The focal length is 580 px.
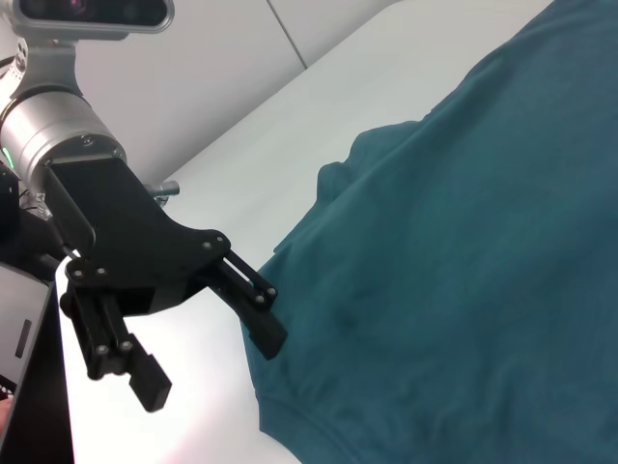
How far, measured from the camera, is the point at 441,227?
1.467 ft

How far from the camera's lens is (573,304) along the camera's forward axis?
0.346 metres

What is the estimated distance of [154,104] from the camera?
30.25 inches

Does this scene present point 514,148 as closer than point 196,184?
Yes

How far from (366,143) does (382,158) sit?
0.050 metres

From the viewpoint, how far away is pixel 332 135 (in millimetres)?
642

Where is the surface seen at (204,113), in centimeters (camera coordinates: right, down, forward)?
(-15.1, -16.5, 79.8)

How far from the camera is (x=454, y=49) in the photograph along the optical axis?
633 millimetres

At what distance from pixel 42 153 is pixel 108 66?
43.6 centimetres

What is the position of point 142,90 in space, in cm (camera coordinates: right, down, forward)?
(-22.1, -18.5, 75.5)

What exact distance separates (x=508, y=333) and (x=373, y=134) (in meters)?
0.285

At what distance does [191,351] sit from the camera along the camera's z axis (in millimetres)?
504

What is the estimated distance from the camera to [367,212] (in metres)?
0.494

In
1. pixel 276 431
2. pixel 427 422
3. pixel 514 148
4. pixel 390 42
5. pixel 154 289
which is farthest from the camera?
pixel 390 42

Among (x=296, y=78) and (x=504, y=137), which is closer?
(x=504, y=137)

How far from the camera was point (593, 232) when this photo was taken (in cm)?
37.4

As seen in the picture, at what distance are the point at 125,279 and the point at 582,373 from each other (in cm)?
24.2

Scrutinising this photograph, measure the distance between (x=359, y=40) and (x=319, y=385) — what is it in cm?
53.4

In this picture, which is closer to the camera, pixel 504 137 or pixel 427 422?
pixel 427 422

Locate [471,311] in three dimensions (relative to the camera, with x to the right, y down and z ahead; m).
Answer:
(0.101, 0.050, 0.379)

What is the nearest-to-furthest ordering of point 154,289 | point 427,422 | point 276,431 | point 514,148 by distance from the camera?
1. point 154,289
2. point 427,422
3. point 276,431
4. point 514,148

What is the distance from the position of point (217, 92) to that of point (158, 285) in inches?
21.63

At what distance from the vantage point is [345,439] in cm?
36.2
